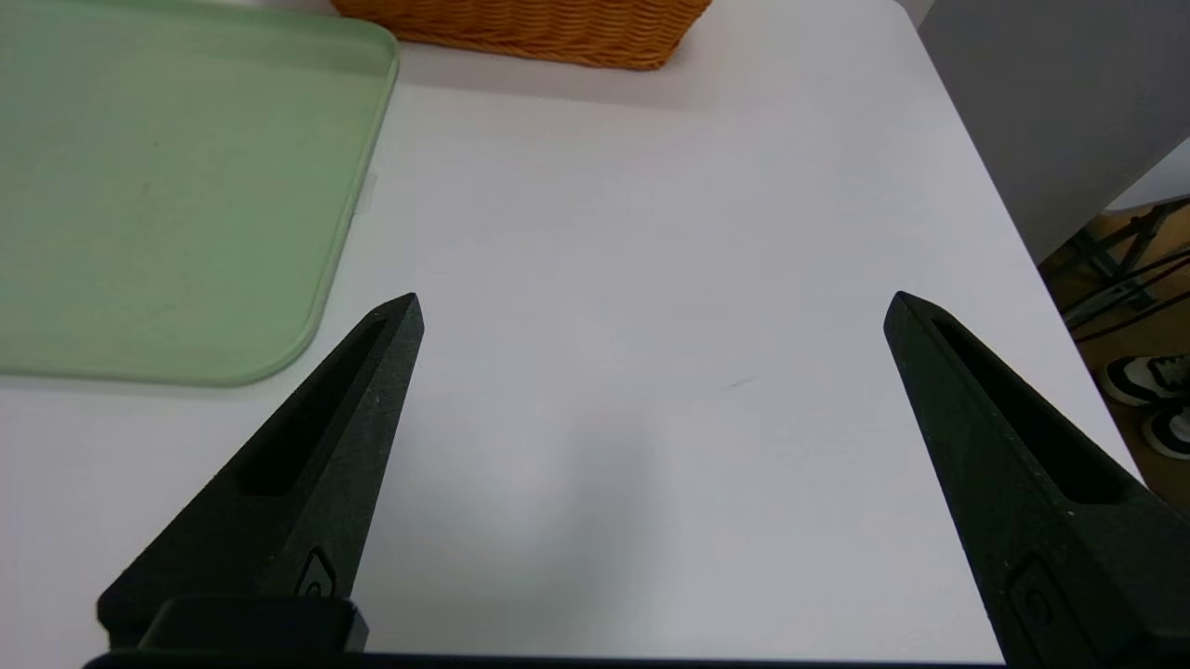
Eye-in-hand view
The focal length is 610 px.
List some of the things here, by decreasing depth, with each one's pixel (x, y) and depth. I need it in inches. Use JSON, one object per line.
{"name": "black and white shoe", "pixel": [1131, 381], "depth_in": 50.9}
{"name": "green tray", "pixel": [180, 181], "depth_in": 12.2}
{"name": "black metal stand", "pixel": [1074, 562], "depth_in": 2.7}

